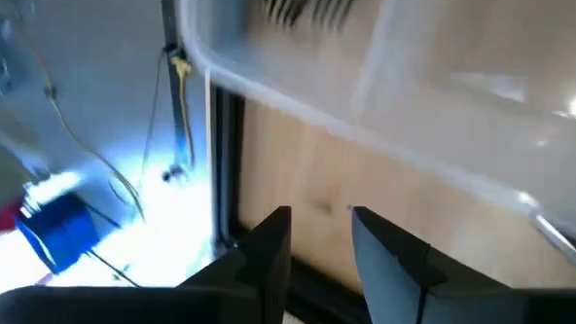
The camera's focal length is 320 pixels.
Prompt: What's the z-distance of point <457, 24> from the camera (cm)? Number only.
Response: 15.4

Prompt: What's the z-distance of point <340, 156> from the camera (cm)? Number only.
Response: 23.4

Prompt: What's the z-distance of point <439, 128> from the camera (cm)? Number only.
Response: 18.6

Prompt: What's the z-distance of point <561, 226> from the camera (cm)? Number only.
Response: 17.7

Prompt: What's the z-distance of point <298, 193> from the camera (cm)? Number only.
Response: 27.5

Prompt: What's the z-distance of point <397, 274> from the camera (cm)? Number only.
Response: 6.9

